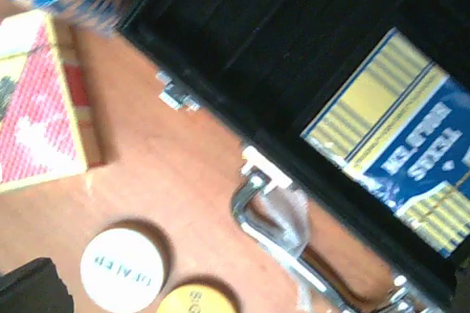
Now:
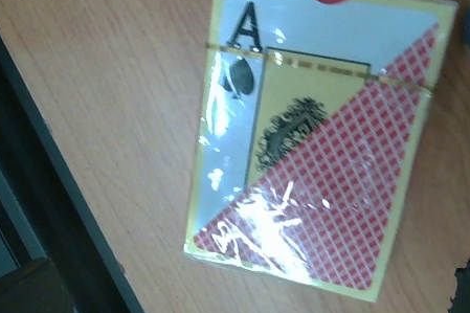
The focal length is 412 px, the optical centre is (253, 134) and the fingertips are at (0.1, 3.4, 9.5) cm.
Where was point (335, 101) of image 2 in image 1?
[17, 71]
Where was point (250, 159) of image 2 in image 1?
out of view
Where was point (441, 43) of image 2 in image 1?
[49, 23]
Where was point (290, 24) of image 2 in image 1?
out of view
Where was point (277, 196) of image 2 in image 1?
[13, 132]
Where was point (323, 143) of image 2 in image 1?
[22, 93]
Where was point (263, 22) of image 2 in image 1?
out of view
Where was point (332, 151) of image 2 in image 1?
[27, 95]
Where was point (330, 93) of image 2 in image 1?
[13, 69]
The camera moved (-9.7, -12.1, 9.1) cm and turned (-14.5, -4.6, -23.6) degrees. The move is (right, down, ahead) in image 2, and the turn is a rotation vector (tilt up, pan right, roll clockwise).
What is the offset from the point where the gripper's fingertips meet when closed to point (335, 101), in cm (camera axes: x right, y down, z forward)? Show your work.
Same point in image 1: (17, 71)
Lens distortion: small
Corrected for the turn = (17, 71) rotated by (14.5, 4.6, 23.6) degrees = (106, -126)
Parallax in x = 106 - 335 = -229 px
Pixels from centre = 106 - 253 = -147 px
Depth = (focal length * move right - pixels from centre * move ahead) / parallax = (412 * (-9.7) - (-147) * 9.1) / (-229) = (-3996.4 - (-1337.7)) / (-229) = -2658.7 / (-229) = 11.6 cm
Right of the camera = (x - centre x) * depth / focal length = (335 - 253) * 11.6 / 412 = 2.3 cm
Down from the camera = (y - centre y) * depth / focal length = (101 - 134) * 11.6 / 412 = -0.9 cm
Offset = (right, down, depth) - fingertips = (2.3, -0.9, 11.6) - (0.1, 3.4, 9.5) = (2.2, -4.3, 2.1) cm
Between the fingers? no
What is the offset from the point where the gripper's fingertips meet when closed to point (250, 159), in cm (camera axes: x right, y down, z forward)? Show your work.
Same point in image 1: out of view, so can't triangulate
Depth: about 12.3 cm
Right of the camera = (x - centre x) * depth / focal length = (250 - 253) * 12.3 / 412 = -0.1 cm
Down from the camera = (y - centre y) * depth / focal length = (159 - 134) * 12.3 / 412 = 0.7 cm
Offset = (right, down, depth) - fingertips = (-0.1, 0.7, 12.3) - (0.1, 3.4, 9.5) = (-0.2, -2.7, 2.8) cm
Between the fingers? no
